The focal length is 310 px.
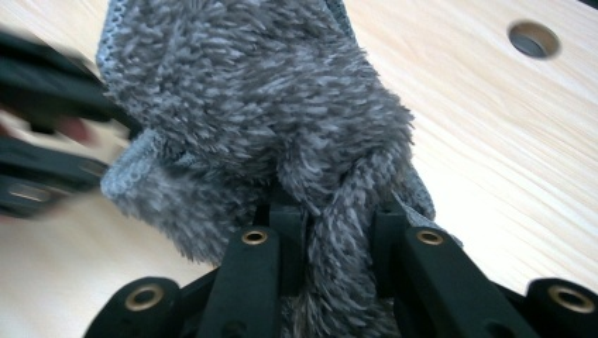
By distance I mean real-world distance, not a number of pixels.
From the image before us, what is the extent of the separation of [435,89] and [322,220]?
238mm

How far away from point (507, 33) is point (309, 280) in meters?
0.343

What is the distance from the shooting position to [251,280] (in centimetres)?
5.8

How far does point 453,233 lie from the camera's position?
220 millimetres

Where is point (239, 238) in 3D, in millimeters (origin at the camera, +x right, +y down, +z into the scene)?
(-14, 16, 71)

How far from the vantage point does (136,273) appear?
7.97 inches

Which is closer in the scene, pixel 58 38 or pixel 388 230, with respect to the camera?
pixel 388 230

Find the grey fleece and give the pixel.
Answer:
(268, 120)

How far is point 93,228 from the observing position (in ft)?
0.699

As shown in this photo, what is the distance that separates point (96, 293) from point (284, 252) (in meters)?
0.184

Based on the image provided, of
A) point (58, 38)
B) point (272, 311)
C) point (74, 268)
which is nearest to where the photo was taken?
point (272, 311)

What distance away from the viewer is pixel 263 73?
7.5cm

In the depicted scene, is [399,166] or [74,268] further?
[74,268]

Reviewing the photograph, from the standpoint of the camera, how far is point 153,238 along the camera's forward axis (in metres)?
0.212

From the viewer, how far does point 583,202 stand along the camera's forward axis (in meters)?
0.232

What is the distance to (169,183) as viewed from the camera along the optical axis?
3.41 inches

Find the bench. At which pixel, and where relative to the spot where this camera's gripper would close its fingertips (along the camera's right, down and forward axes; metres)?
(508, 154), offset (0.161, -0.018, 0.134)

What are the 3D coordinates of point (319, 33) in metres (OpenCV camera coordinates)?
(0.005, -0.035, 0.079)

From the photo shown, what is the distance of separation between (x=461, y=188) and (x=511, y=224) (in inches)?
1.66
